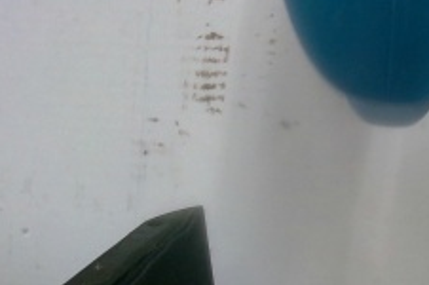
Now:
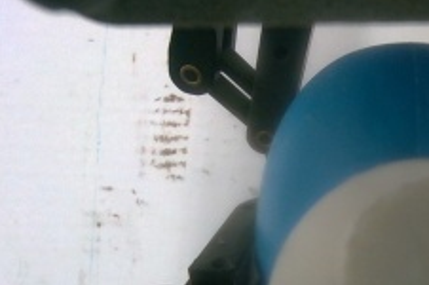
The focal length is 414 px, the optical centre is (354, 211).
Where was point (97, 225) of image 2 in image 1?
[144, 153]
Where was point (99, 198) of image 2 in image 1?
[146, 128]
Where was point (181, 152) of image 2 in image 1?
[219, 87]
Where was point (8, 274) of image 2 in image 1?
[67, 196]
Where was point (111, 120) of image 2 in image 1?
[157, 56]
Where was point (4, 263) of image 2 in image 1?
[63, 186]
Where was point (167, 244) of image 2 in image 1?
[206, 172]
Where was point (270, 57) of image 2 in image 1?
moved
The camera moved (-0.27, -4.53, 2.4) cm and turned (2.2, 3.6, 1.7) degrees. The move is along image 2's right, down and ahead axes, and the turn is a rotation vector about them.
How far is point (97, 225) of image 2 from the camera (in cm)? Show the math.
In image 1: (144, 153)
Lens distortion: small
With the camera's turn undone = (144, 153) rotated by (-2.2, -3.6, -1.7) degrees = (110, 174)
Shift in y = 174 − 225 = -51 px
Pixels from centre = 174 − 211 = -37 px
Depth = (focal length × move down − pixels from centre × move ahead) / shift = (414 × (-4.53) − (-37) × 2.4) / (-51) = (-1875.42 − (-88.8)) / (-51) = -1786.62 / (-51) = 35.0 cm
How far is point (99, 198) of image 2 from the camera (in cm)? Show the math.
In image 1: (146, 128)
Lens distortion: small
With the camera's turn undone = (146, 128) rotated by (-2.2, -3.6, -1.7) degrees = (112, 149)
Shift in y = 149 − 198 = -49 px
Pixels from centre = 149 − 211 = -62 px
Depth = (focal length × move down − pixels from centre × move ahead) / shift = (414 × (-4.53) − (-62) × 2.4) / (-49) = (-1875.42 − (-148.8)) / (-49) = -1726.62 / (-49) = 35.2 cm
